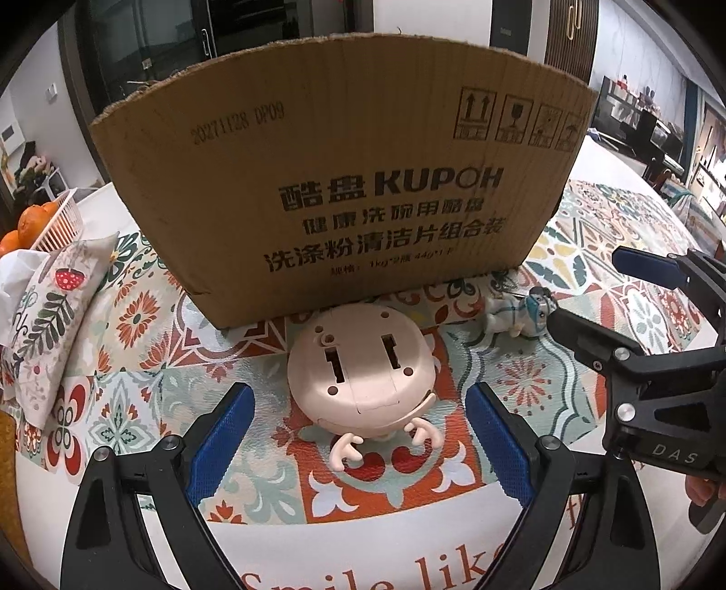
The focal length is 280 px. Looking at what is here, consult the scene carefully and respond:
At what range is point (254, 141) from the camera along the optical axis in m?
0.079

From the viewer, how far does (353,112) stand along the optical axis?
78 millimetres

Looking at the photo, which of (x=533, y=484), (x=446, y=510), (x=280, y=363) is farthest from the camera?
(x=280, y=363)

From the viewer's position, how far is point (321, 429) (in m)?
0.136

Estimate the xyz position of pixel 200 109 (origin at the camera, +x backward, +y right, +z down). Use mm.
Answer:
(-62, -52, -64)

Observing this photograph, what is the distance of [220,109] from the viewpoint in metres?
0.065

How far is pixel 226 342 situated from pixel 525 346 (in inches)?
7.65

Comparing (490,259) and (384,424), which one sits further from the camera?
(490,259)

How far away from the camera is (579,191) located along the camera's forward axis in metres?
0.276

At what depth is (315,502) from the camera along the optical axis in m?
0.114

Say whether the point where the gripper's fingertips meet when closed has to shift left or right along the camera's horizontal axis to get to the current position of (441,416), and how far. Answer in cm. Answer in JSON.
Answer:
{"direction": "right", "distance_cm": 4.4}

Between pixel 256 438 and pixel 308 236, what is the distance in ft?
0.357

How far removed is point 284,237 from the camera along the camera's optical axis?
120 millimetres

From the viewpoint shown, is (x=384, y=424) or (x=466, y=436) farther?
(x=466, y=436)

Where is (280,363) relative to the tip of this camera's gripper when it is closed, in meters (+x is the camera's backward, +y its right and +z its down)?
(-0.027, -0.047, -0.002)

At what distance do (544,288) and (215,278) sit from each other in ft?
0.680

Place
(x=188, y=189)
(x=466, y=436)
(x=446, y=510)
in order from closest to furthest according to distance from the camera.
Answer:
(x=188, y=189)
(x=446, y=510)
(x=466, y=436)

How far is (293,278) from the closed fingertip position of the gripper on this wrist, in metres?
0.063

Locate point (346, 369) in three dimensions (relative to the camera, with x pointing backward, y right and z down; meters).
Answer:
(-0.119, -0.006, 0.026)

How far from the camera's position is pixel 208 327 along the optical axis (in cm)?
17.4

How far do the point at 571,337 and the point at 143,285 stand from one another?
1.036 ft

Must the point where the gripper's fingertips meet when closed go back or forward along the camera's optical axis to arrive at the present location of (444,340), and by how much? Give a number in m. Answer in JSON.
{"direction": "forward", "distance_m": 0.031}

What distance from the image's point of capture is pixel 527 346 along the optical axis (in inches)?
6.17

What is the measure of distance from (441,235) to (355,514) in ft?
0.497

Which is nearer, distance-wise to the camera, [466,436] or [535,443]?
[535,443]

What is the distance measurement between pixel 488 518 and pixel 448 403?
0.234 feet

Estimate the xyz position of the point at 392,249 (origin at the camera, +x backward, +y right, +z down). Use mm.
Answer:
(-143, 17, -31)
